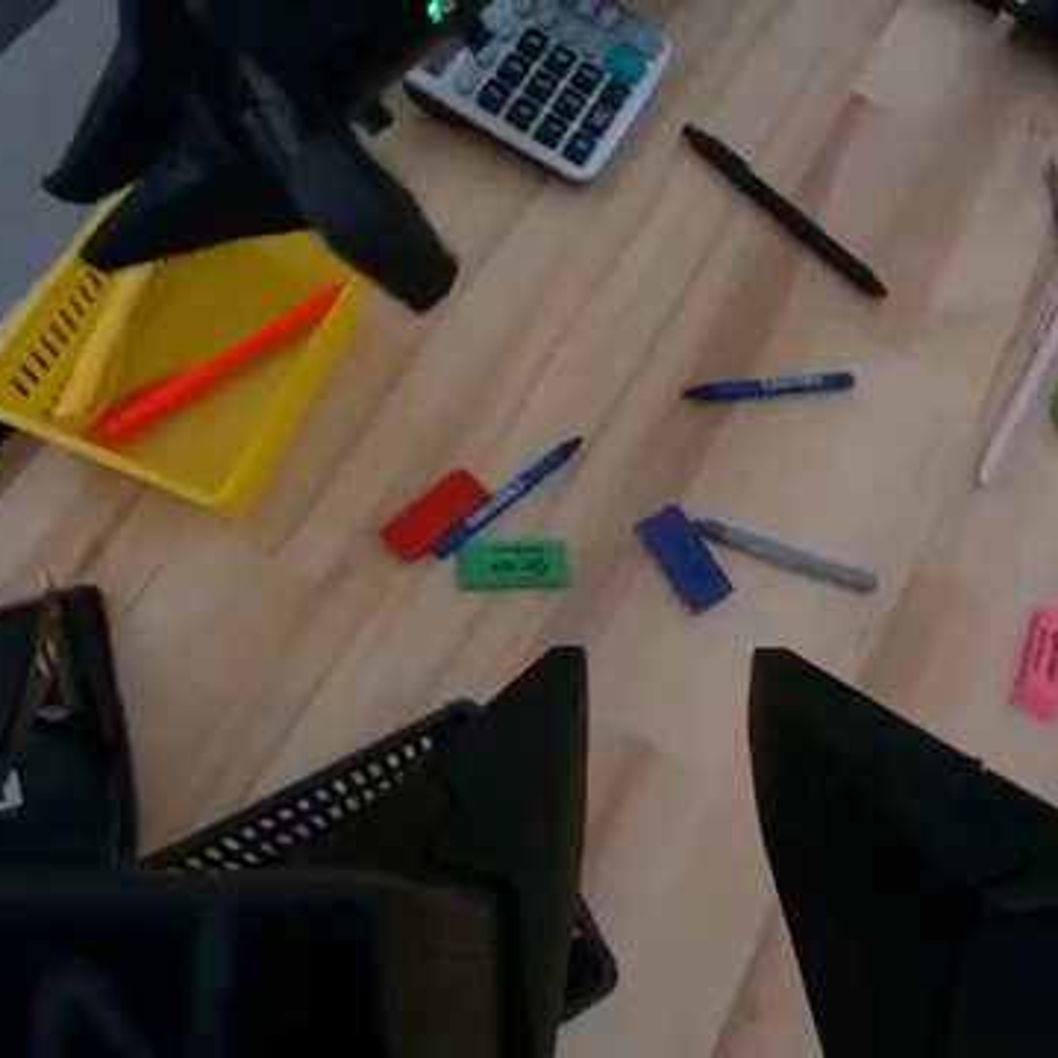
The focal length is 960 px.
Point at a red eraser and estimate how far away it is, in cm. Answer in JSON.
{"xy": [451, 501], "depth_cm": 42.5}
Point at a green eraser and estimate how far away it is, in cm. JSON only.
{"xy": [495, 562], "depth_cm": 41.7}
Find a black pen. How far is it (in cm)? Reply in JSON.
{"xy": [712, 148], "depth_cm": 51.8}
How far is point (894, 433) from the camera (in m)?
0.474
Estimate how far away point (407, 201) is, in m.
0.247
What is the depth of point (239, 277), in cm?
45.1
